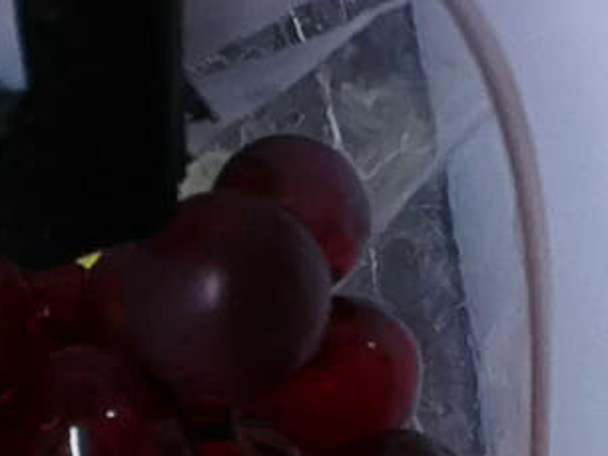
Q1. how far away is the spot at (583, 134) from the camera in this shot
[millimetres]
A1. 468

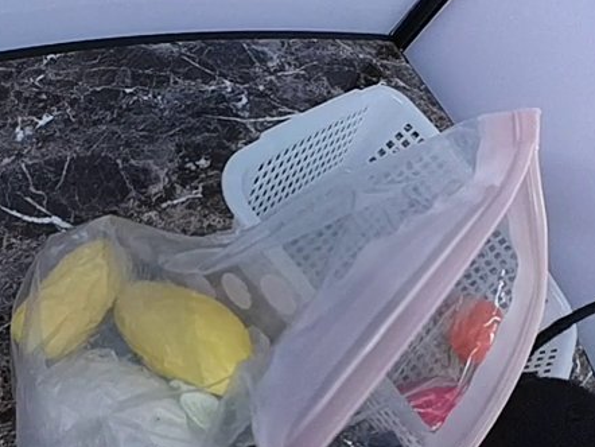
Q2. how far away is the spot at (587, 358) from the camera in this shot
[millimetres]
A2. 621

